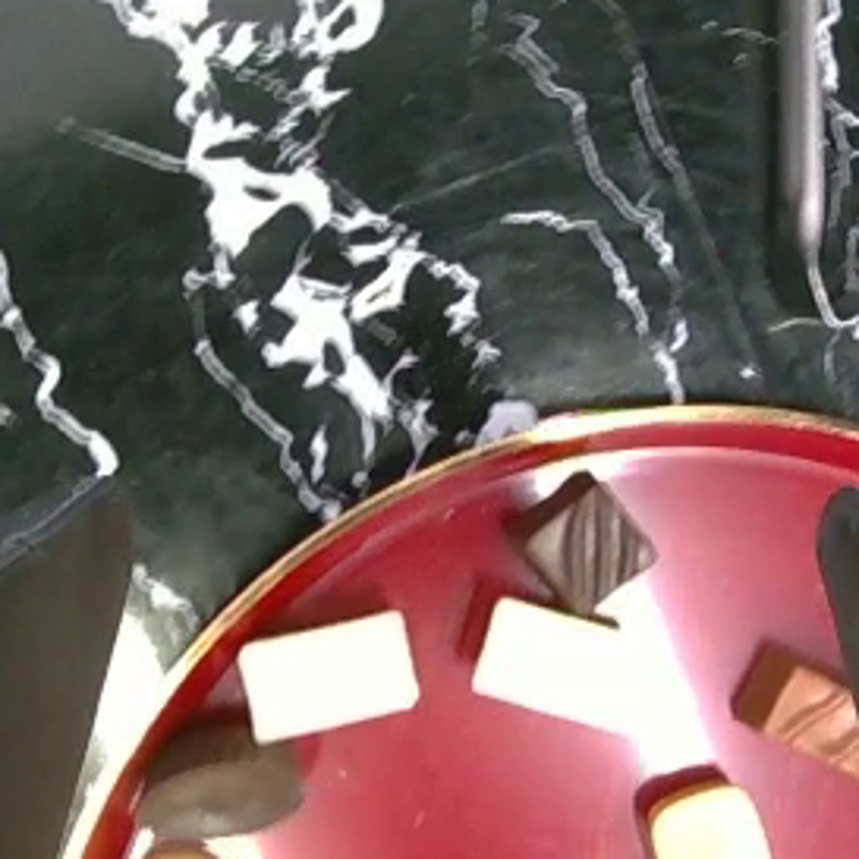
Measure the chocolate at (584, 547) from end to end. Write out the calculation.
Actual span ~ 2.5 cm
Edges: (548, 500), (615, 587)
Span in pixels = sqrt((615 - 548)**2 + (587 - 500)**2) = 110 px
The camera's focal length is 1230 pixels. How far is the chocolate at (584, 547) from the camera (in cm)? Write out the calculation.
Distance = focal length * actual span / span in pixels = 1230 * 2.5 / 110 = 28.0 cm
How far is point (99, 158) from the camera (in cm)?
28.8
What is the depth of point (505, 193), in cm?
29.7
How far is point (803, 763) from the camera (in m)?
0.30
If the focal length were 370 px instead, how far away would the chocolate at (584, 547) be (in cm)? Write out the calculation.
Distance = focal length * actual span / span in pixels = 370 * 2.5 / 110 = 8.4 cm
